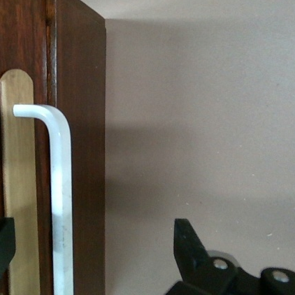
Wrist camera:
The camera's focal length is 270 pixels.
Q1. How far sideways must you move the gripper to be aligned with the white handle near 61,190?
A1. 0.018 meters to the left

